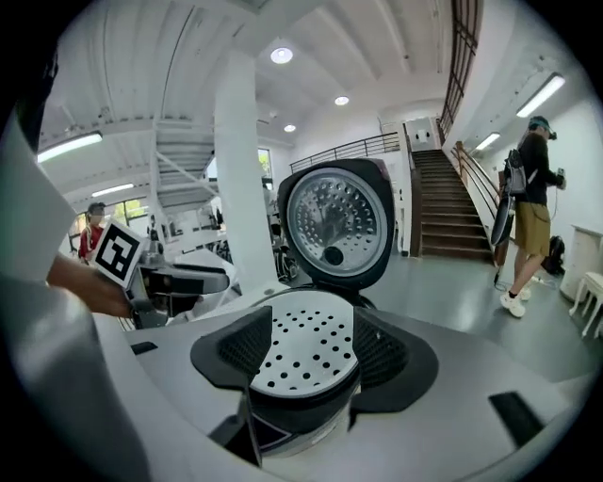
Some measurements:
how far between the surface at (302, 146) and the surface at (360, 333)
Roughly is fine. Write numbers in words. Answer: twenty-five feet
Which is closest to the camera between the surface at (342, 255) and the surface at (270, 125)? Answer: the surface at (342, 255)
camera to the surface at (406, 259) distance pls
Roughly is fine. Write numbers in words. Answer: six feet
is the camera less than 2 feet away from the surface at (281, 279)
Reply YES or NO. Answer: NO
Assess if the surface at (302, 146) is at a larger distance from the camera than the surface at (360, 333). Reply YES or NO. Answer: YES
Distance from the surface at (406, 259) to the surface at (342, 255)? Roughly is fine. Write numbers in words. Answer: seven feet
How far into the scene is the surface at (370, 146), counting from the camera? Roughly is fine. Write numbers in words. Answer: sixteen feet
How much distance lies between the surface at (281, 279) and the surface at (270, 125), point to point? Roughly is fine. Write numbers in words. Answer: twenty-two feet
